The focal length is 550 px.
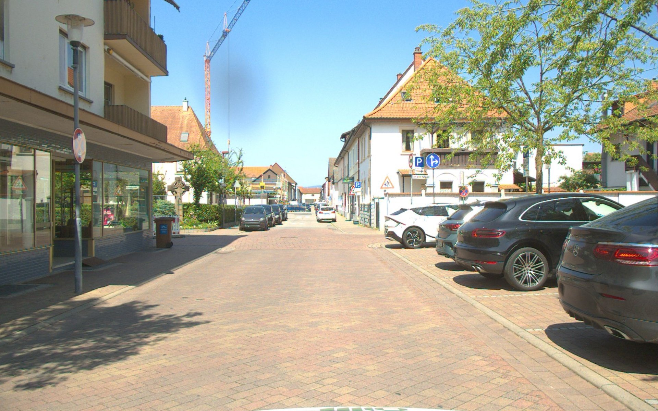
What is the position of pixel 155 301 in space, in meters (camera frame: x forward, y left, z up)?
(9.16, 2.96, -1.56)

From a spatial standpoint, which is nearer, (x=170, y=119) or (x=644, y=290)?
(x=644, y=290)

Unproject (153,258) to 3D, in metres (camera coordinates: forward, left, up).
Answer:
(16.11, 5.28, -1.57)

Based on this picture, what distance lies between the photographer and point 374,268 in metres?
13.5

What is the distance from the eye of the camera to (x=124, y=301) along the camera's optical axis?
31.2ft

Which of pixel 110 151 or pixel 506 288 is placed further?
pixel 110 151

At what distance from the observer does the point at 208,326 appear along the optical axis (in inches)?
276

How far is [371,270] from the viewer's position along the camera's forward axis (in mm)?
13148

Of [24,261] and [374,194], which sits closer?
[24,261]

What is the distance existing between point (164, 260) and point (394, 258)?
6707 mm

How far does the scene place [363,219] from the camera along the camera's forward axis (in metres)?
38.3

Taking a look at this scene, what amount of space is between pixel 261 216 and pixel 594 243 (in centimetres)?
2997

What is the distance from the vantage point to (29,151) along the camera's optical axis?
11917 mm

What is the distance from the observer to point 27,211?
39.0ft

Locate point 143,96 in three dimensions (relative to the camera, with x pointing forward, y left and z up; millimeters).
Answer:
(20330, 7020, 3698)

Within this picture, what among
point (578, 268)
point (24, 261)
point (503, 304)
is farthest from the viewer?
point (24, 261)

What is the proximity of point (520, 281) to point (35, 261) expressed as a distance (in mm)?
9870

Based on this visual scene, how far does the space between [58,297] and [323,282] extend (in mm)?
4733

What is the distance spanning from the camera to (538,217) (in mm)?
9846

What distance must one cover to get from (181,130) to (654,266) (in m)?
70.1

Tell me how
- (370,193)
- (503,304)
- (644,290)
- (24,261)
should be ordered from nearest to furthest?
(644,290)
(503,304)
(24,261)
(370,193)

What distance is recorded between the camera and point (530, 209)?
32.2ft

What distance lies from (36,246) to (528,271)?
10.1 meters
